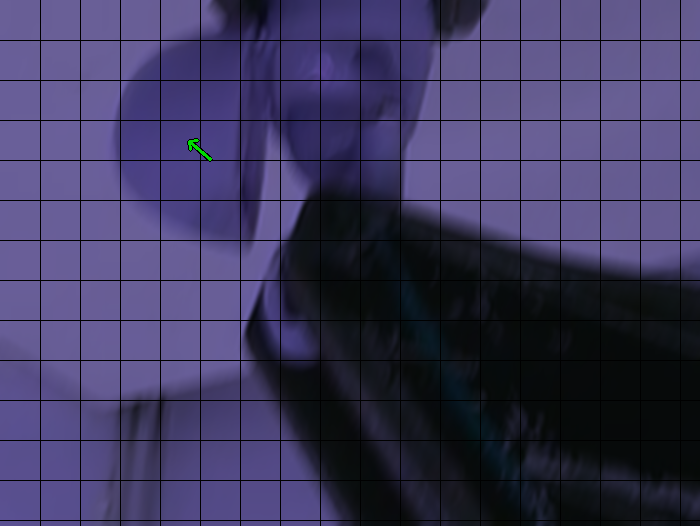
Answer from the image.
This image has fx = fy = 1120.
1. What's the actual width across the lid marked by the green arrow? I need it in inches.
0.7 in
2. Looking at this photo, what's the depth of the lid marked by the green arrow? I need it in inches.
5.0 in
